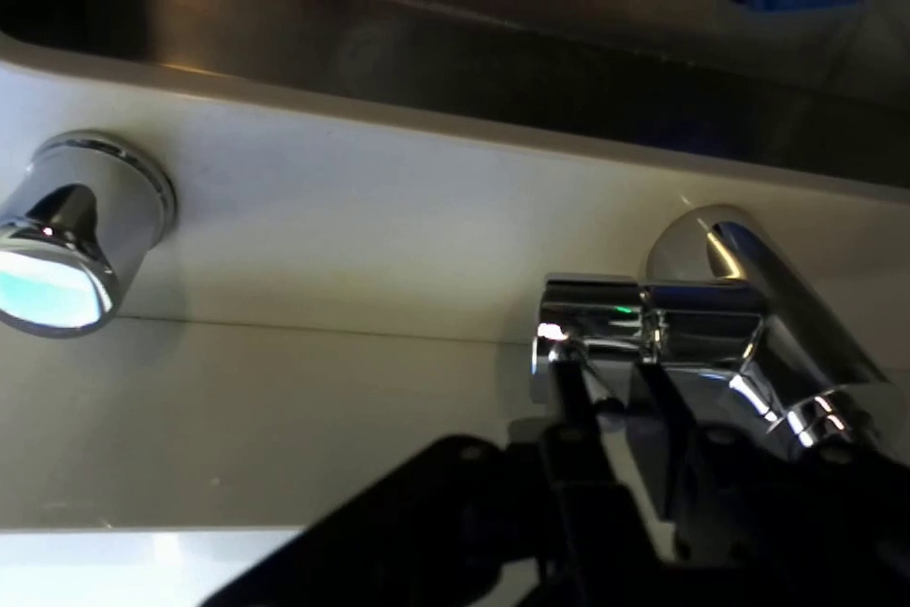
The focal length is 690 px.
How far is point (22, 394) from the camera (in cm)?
24.0
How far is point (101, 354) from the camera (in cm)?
26.2
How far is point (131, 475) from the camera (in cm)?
22.6
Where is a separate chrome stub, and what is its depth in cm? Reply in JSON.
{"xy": [75, 225], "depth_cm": 19.9}
